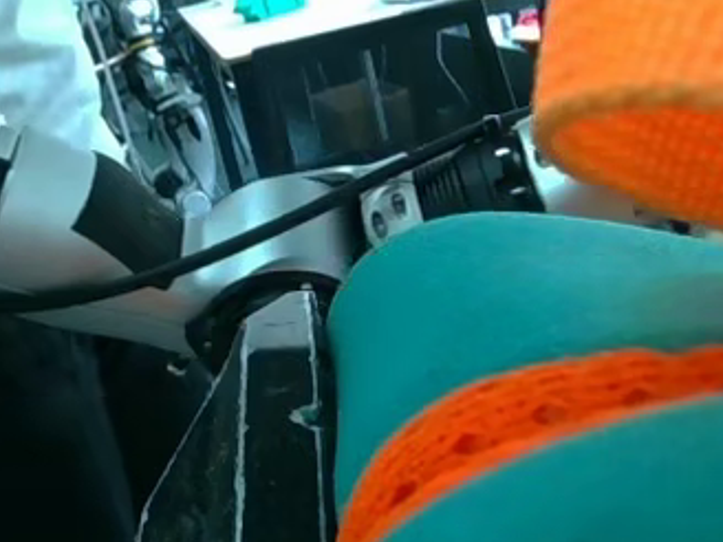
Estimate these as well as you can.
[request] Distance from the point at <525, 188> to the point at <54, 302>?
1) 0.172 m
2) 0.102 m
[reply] 1
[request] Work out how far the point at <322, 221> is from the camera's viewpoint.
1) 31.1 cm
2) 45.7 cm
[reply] 1
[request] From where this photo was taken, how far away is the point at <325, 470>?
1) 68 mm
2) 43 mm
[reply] 1
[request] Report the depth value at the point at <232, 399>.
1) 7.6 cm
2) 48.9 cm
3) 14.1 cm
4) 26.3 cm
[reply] 1
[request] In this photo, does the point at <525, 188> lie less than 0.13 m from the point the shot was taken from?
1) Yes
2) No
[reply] 2
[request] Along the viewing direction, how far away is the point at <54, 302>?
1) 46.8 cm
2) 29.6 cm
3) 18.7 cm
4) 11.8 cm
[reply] 2
